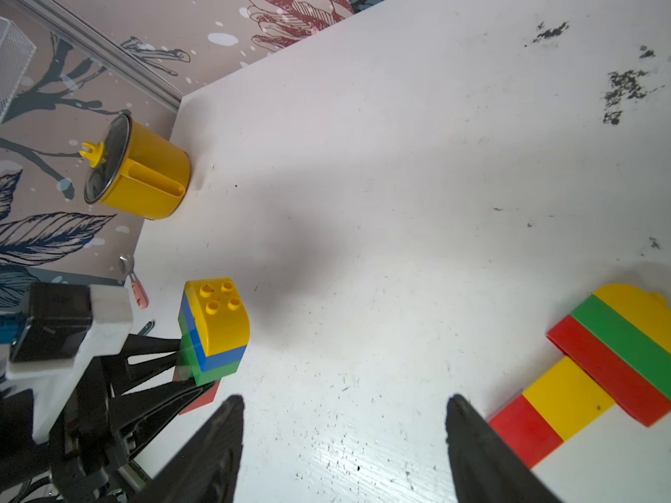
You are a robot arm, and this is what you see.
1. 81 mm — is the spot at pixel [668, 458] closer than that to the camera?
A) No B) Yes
A) No
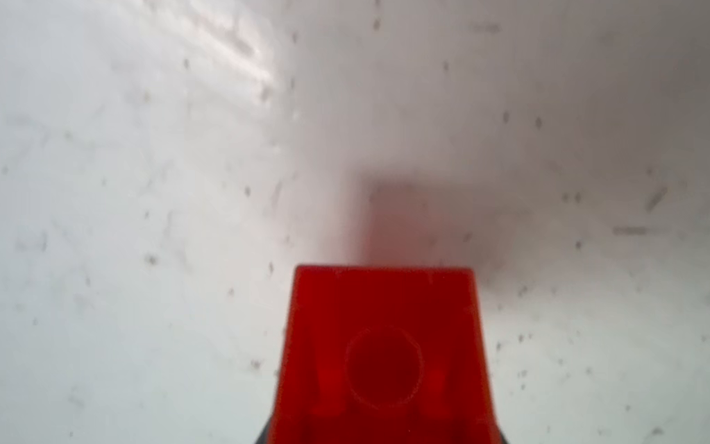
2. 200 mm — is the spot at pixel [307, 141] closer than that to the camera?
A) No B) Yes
B) Yes
